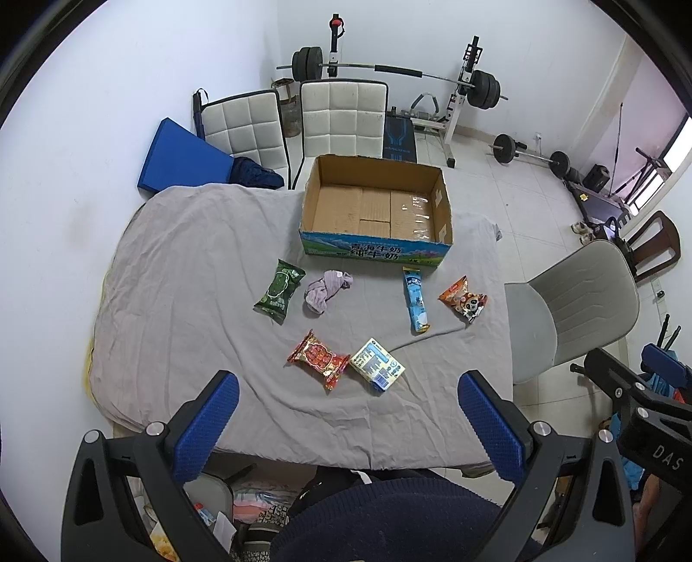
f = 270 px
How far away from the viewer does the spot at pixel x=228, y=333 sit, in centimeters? 52.6 centimeters
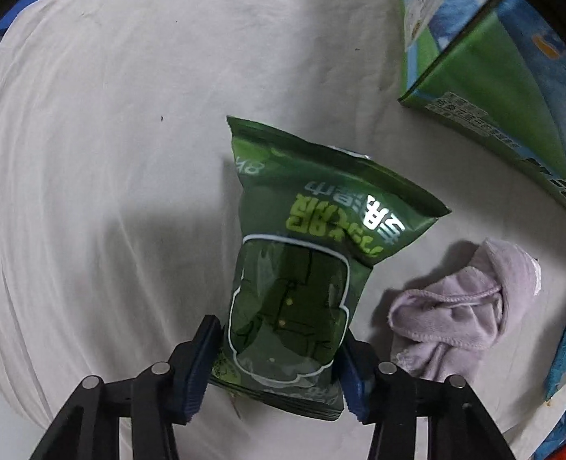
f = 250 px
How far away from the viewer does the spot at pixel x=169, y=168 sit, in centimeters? 9.7 centimeters
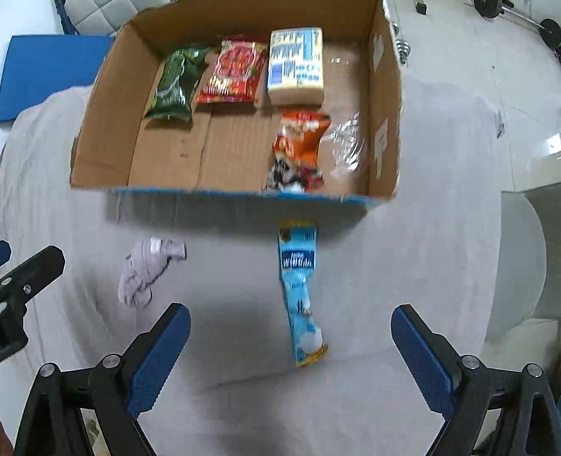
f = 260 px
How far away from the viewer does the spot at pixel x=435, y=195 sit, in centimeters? 26.1 centimeters
